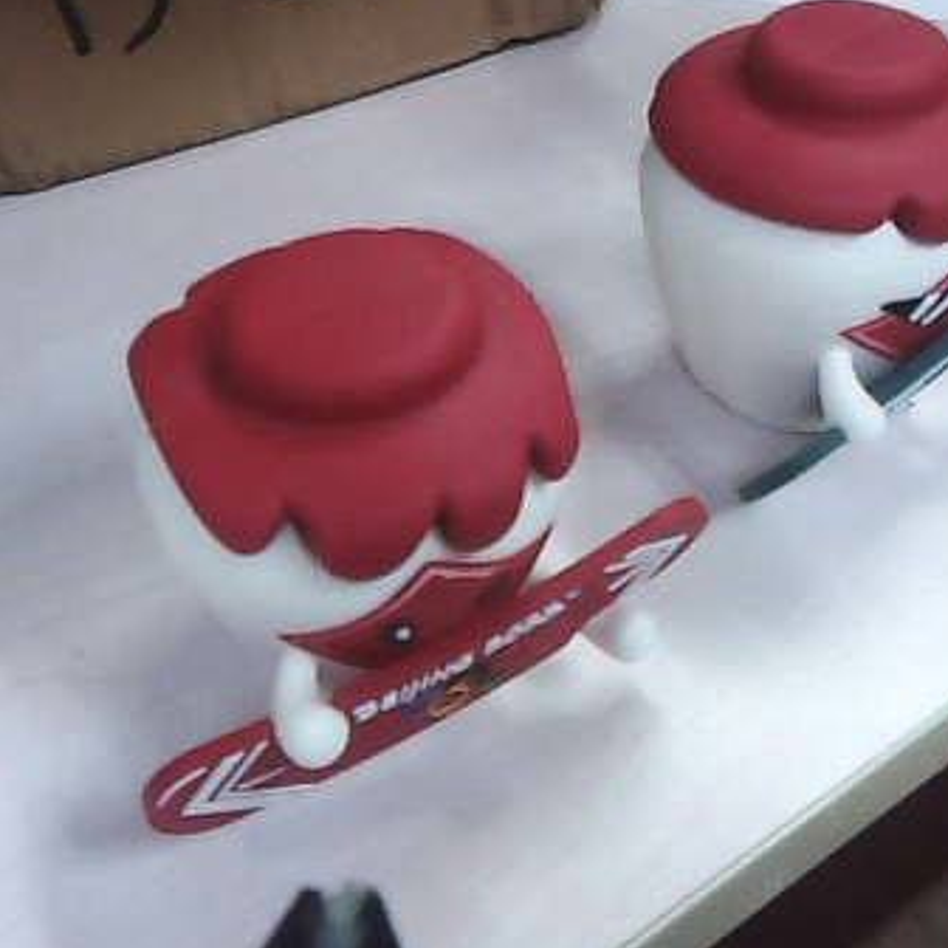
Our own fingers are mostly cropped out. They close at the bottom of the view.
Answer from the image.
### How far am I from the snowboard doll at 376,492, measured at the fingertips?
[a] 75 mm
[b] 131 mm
a

